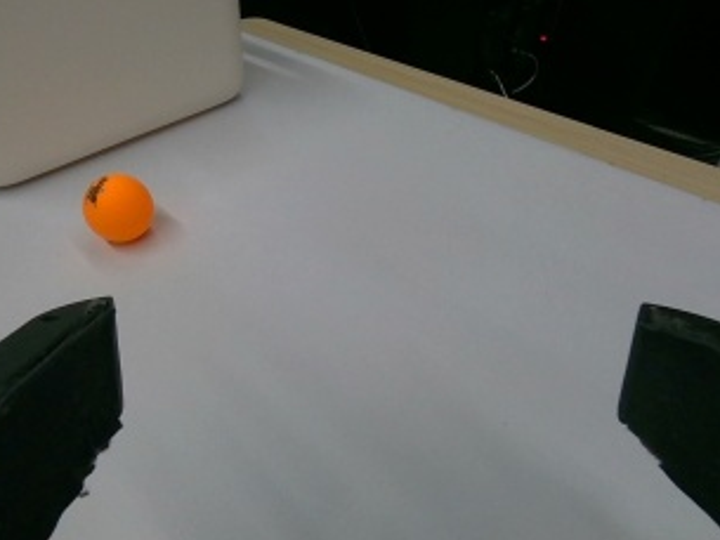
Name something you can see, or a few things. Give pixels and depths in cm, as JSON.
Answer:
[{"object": "ball", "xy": [116, 206], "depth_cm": 28.2}]

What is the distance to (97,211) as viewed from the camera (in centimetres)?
27.9

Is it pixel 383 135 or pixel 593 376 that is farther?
pixel 383 135

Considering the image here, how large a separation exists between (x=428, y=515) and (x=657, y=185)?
28.8 cm

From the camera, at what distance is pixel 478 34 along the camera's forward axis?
1.577 metres

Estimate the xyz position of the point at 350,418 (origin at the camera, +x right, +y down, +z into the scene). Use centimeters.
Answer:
(-0.4, 6.4, 22.0)

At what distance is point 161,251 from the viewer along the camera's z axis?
0.978ft

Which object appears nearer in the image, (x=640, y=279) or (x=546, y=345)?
(x=546, y=345)

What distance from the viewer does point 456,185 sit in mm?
359

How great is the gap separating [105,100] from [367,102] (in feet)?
0.705

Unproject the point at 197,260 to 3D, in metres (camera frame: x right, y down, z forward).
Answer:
(-0.095, -0.006, 0.293)

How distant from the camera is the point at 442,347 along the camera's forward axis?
0.250 m

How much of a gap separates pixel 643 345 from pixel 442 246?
0.230 meters

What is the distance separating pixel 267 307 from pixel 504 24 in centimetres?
156.7

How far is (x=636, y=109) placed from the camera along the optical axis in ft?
4.979

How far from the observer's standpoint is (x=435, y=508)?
192mm

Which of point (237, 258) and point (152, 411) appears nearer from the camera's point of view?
point (152, 411)

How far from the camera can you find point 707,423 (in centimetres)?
7.1
